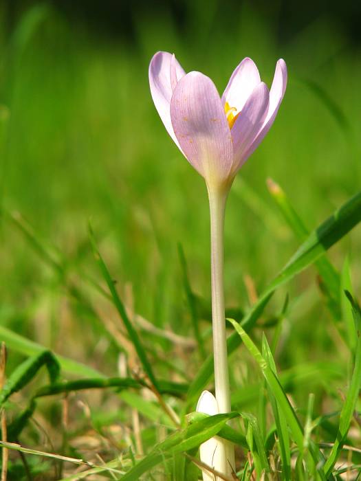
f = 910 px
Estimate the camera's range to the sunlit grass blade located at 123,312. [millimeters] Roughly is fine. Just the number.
408
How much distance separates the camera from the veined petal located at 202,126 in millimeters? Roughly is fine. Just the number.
336
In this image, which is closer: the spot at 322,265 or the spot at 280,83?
spot at 280,83
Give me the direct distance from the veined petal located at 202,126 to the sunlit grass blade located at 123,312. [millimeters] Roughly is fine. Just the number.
109
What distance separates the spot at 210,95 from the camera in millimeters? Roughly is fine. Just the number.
330
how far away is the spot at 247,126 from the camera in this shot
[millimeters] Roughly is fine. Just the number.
343
